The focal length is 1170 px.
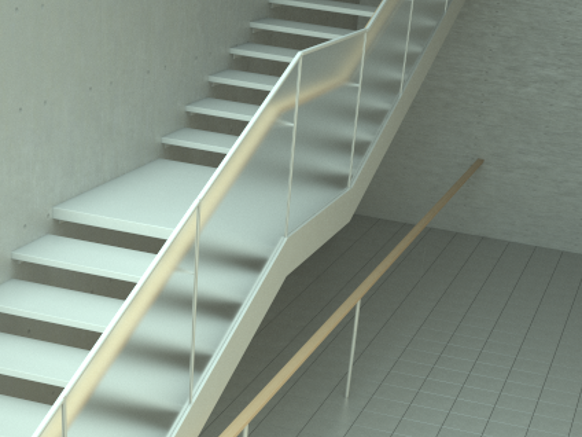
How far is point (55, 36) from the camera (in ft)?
25.8

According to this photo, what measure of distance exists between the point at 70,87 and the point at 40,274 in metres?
1.14

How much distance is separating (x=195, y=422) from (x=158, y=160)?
141 inches

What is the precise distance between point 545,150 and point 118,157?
23.1 feet

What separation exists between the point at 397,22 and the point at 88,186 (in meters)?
2.71

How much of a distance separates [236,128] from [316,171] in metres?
3.36

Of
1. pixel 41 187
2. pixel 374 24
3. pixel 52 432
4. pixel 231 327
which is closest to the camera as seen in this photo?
pixel 52 432

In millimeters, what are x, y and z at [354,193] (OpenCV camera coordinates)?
(464, -166, 9151)

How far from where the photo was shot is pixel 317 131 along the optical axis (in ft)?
26.1

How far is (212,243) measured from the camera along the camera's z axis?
6.29m

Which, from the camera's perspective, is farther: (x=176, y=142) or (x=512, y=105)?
(x=512, y=105)

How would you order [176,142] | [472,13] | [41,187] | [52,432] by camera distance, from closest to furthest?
[52,432] → [41,187] → [176,142] → [472,13]

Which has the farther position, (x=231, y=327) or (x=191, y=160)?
(x=191, y=160)

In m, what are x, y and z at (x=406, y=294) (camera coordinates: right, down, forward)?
(1.18, 0.73, 12.44)

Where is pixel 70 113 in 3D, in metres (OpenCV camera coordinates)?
(-1.39, -0.61, 8.13)

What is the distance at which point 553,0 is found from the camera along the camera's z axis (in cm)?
1431

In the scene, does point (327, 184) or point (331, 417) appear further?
point (331, 417)

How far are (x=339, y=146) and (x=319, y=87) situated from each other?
2.64 ft

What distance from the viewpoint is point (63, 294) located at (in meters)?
7.34

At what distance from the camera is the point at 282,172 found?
24.0ft

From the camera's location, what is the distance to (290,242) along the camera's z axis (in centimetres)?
765

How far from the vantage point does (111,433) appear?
5.28 m

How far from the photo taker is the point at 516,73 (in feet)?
47.7
